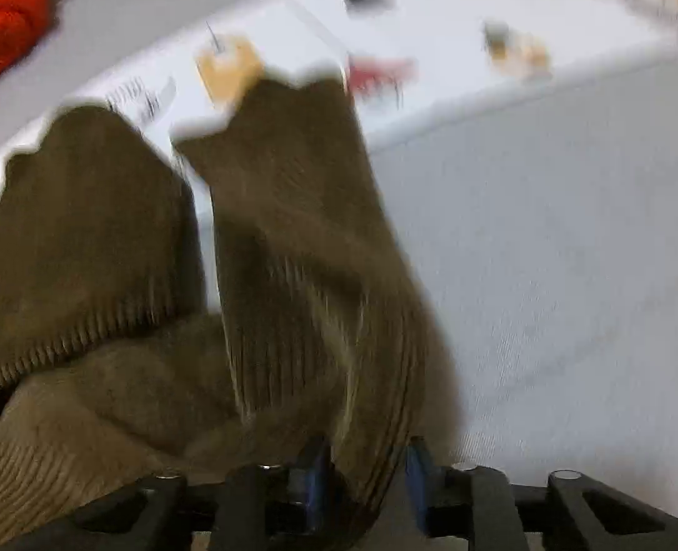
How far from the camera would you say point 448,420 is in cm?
23.3

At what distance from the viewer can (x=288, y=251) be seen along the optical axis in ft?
0.710

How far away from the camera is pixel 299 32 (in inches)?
18.19

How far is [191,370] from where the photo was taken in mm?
222

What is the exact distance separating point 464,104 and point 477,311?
0.192m

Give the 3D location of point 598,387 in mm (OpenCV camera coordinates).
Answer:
(145, 59, 226)

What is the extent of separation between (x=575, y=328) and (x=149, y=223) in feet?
0.930

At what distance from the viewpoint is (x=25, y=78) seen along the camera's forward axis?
23.44 inches

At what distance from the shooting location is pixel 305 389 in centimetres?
19.6

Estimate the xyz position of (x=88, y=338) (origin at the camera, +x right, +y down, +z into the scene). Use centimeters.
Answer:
(-16.0, 3.5, 26.5)

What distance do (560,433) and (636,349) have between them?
0.073 meters

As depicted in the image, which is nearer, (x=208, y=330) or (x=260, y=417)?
(x=260, y=417)

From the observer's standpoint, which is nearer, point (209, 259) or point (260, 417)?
point (260, 417)

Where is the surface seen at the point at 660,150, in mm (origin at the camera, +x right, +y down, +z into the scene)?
(259, -113, 308)

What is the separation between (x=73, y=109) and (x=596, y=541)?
0.510 meters

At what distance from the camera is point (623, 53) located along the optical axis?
379mm

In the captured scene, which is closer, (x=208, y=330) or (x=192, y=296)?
(x=208, y=330)

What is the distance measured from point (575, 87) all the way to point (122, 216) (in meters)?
0.387

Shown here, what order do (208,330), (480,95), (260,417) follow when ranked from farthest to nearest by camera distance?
(480,95)
(208,330)
(260,417)

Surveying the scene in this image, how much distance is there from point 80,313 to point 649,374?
35.5 cm

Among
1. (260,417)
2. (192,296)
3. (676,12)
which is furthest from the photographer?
(676,12)

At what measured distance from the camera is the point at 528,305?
0.854 ft

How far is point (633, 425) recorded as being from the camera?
0.210 metres
